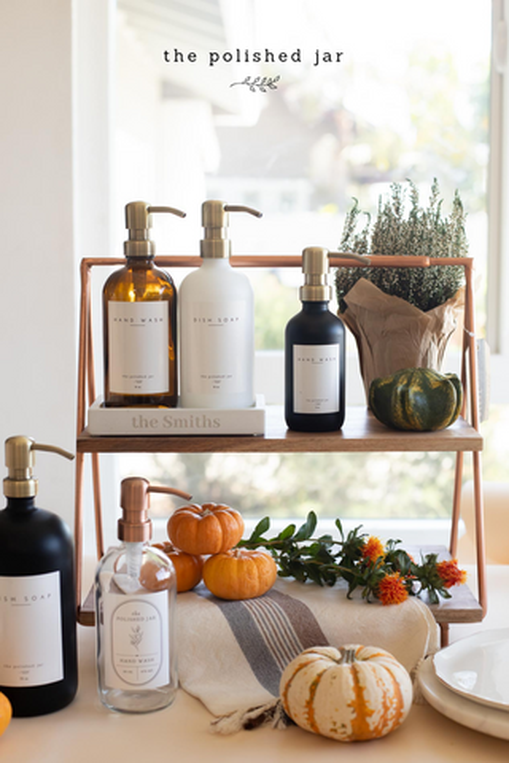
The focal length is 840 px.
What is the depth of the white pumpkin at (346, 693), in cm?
80.6
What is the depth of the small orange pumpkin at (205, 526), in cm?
102.4
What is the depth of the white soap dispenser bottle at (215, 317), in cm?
94.5
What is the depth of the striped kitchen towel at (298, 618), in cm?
97.2
